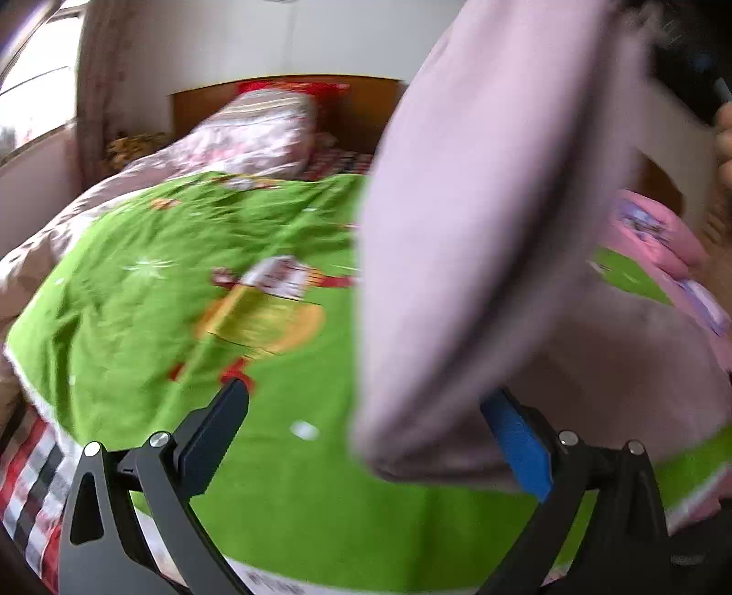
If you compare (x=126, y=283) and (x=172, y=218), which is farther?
(x=172, y=218)

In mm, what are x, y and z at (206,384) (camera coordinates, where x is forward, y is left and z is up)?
(151, 99, -52)

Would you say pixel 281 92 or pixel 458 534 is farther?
pixel 281 92

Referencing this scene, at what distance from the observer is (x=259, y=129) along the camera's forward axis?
94.9 cm

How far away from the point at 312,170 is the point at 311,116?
262 millimetres

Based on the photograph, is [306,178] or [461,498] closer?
[461,498]

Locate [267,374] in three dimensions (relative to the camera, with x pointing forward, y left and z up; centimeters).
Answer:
(16.4, 6.0, -4.6)

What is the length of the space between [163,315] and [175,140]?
6.364ft

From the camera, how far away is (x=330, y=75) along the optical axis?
1.136 meters

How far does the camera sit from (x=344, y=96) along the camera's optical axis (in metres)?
1.209

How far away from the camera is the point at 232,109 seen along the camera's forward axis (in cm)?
100.6

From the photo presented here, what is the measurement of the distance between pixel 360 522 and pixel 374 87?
5.317ft

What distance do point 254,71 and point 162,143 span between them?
743 mm

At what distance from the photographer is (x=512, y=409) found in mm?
85

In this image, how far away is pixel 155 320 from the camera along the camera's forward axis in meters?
0.181

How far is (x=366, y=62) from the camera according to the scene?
1.099m

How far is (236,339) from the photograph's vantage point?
0.592 feet

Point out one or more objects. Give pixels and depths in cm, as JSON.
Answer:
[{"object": "green printed blanket", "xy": [137, 284], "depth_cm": 20.5}]
